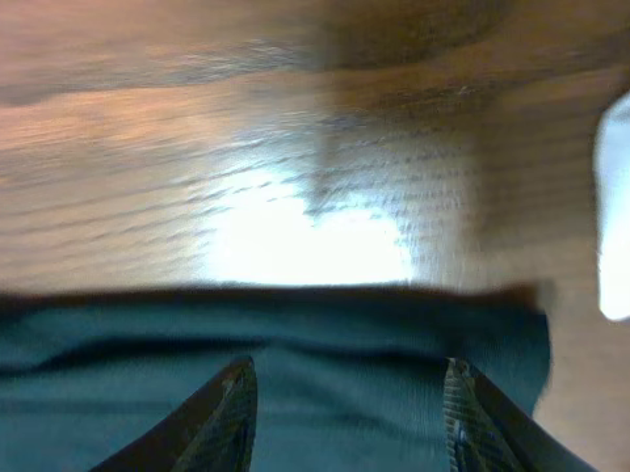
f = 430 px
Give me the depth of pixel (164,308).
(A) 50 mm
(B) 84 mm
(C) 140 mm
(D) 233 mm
C
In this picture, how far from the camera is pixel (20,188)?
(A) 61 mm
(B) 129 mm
B
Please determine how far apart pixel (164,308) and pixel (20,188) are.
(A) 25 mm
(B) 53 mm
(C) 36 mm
B
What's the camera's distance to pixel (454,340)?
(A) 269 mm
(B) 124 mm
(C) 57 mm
B
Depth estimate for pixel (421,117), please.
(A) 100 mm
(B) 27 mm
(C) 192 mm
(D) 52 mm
A
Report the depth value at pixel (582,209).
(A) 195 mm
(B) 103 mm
B
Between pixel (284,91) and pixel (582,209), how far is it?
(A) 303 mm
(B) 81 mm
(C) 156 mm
B
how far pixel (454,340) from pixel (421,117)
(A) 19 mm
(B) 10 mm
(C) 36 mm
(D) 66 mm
D
